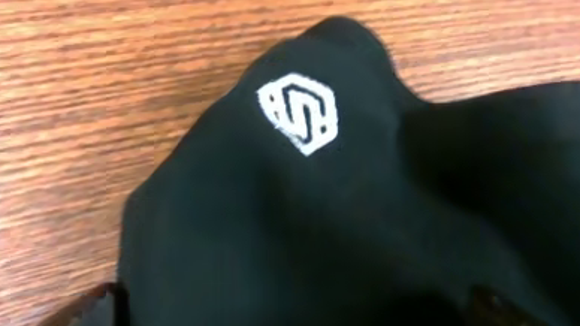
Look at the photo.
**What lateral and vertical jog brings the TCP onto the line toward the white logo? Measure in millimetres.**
1 millimeter right, 25 millimeters up.

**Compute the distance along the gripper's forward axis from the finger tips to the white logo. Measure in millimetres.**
38 millimeters.

